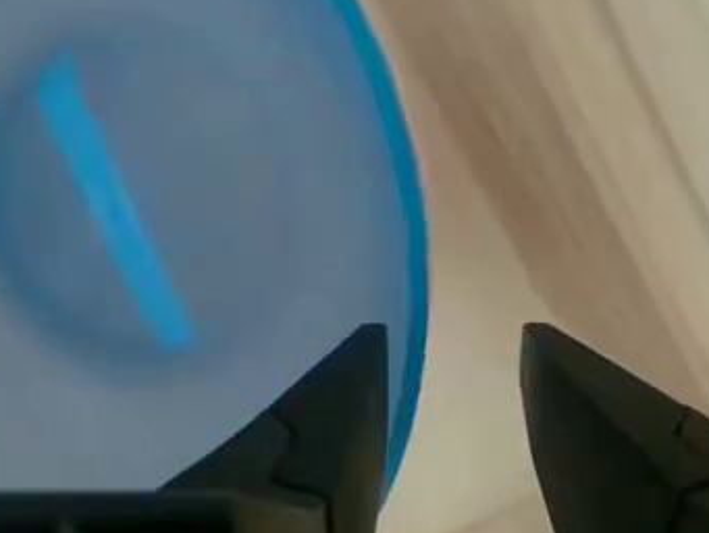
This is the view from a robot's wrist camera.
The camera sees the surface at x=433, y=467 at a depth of 20.6 centimetres.
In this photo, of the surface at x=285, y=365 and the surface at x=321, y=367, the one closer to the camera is the surface at x=321, y=367.
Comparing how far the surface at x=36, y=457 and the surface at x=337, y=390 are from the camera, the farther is the surface at x=36, y=457.
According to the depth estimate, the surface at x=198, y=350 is 20.3 centimetres from the camera.
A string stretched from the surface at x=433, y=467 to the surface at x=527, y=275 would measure 6.5 centimetres.
